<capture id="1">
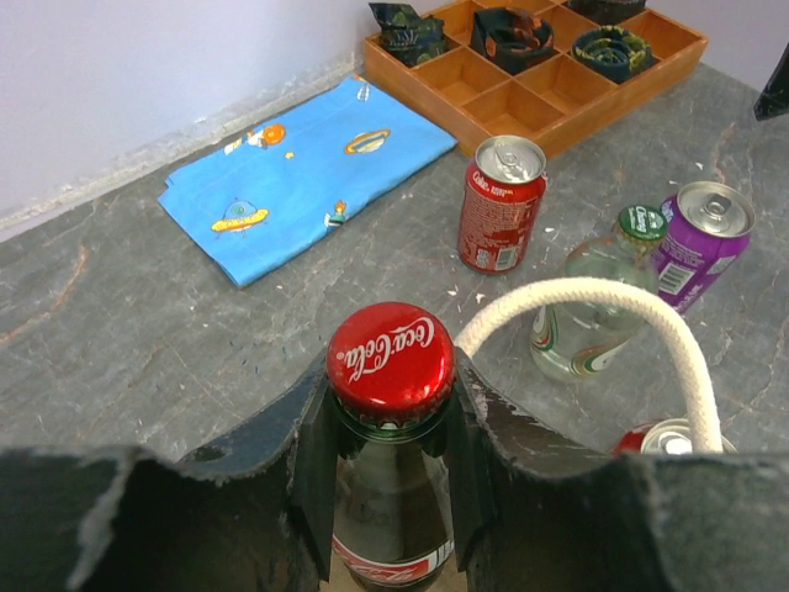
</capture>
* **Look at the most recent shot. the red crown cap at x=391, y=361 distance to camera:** 10.0 cm.
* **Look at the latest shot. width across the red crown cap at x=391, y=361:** 2.7 cm.
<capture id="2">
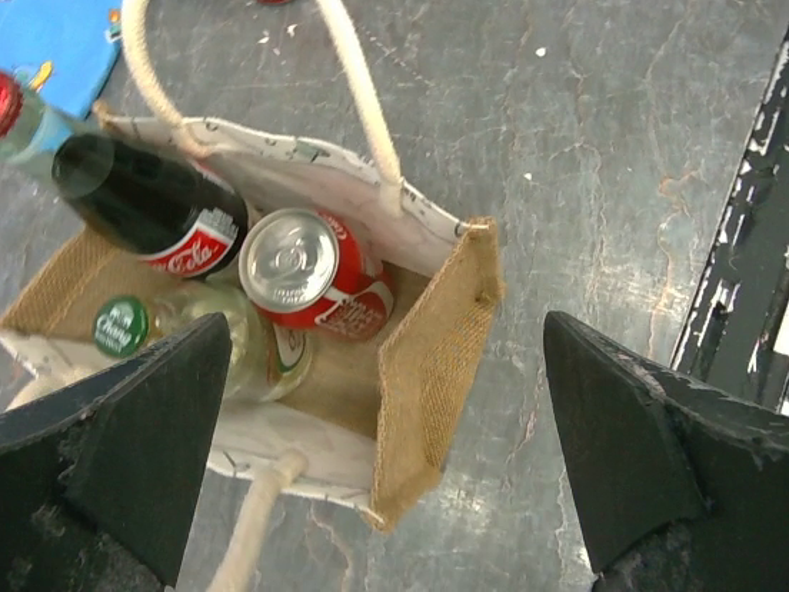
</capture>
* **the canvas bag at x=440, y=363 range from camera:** 31.9 cm.
